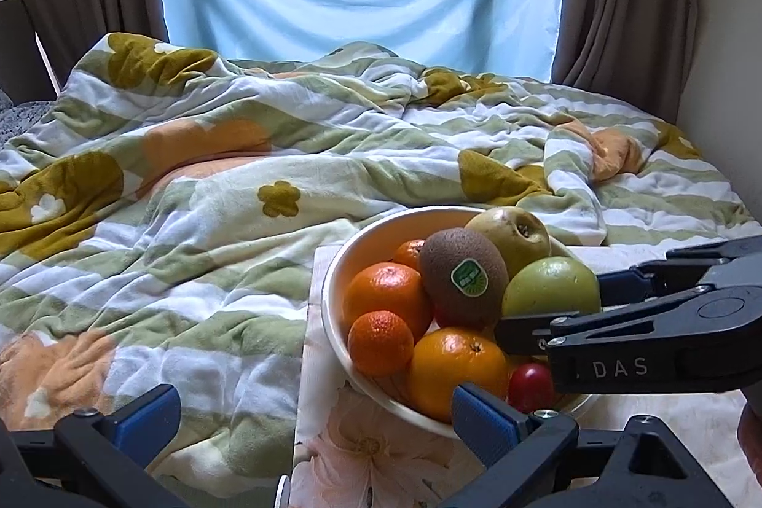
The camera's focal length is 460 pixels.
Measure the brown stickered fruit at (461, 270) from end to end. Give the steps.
Physical span ≈ 6.1 cm
Opposite edges: (442, 230), (489, 325)
Apparent span = √((489 - 442)² + (325 - 230)²) = 106 px
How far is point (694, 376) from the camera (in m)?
0.09
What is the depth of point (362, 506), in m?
0.22
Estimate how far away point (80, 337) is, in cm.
56.3
